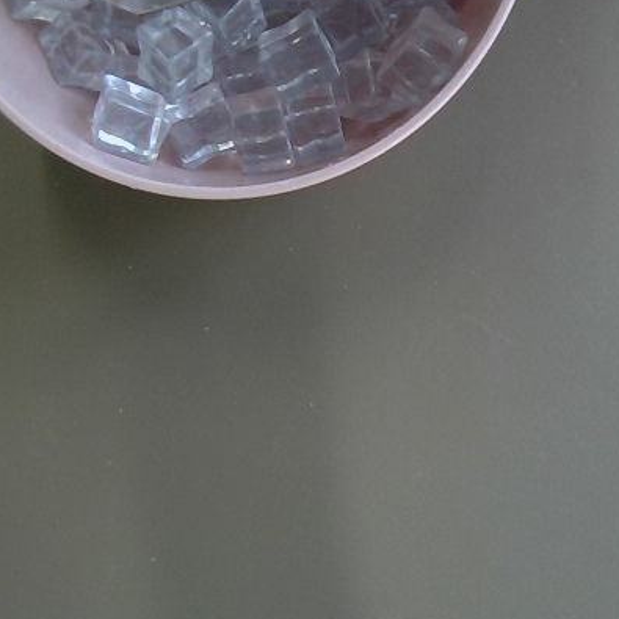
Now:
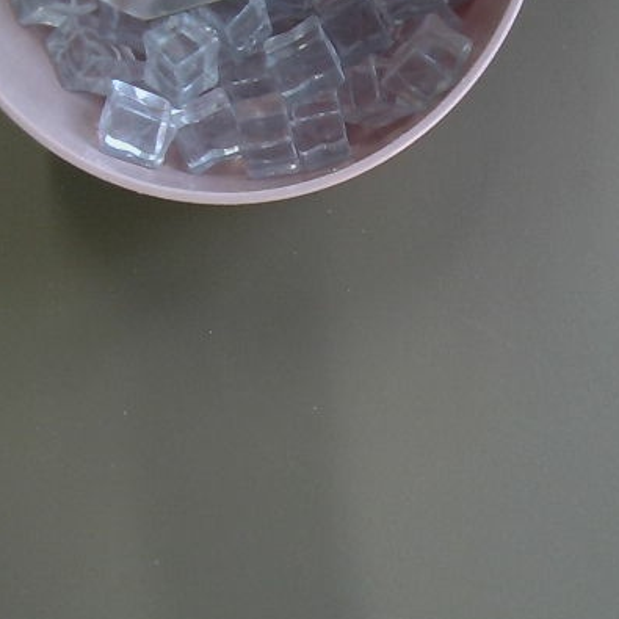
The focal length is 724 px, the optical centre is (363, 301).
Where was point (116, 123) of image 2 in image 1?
[110, 118]
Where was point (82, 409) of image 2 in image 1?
[78, 406]
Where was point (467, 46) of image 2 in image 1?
[462, 39]
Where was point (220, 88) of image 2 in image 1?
[214, 83]
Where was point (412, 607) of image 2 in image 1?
[410, 602]
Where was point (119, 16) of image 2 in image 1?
[113, 10]
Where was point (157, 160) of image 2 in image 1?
[151, 156]
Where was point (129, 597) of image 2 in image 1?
[126, 594]
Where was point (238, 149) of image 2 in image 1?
[233, 144]
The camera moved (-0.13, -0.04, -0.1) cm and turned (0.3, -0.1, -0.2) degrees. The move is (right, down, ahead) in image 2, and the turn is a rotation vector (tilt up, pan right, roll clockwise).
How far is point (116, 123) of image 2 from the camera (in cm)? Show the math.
Match in image 1: (110, 118)
Lens distortion: small
Corrected for the turn = (110, 118) rotated by (-0.3, 0.1, 0.2) degrees = (112, 121)
Disparity in x = 112 - 116 = -4 px, too small to triangulate
Depth by eye ~ 26.2 cm
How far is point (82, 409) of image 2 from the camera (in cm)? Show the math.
Match in image 1: (78, 406)
Lens distortion: small
Corrected for the turn = (78, 406) rotated by (-0.3, 0.1, 0.2) degrees = (79, 409)
Disparity in x = 79 - 82 = -3 px, too small to triangulate
Depth by eye ~ 32.9 cm
